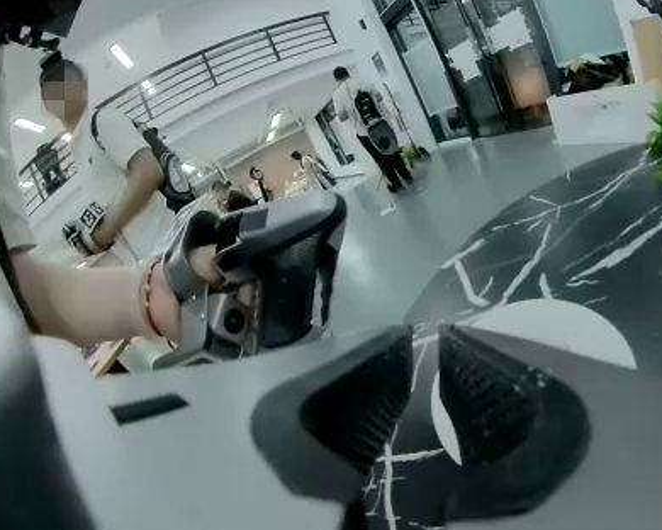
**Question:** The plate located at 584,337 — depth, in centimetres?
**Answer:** 13.6 centimetres

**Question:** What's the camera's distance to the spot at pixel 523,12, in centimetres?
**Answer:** 141.0 centimetres

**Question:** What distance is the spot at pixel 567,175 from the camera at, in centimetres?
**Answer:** 28.8 centimetres

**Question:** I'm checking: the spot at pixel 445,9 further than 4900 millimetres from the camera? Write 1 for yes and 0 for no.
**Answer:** 0

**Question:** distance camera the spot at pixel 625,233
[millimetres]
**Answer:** 156 millimetres

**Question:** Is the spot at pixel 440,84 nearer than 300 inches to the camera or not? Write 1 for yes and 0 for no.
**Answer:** 1

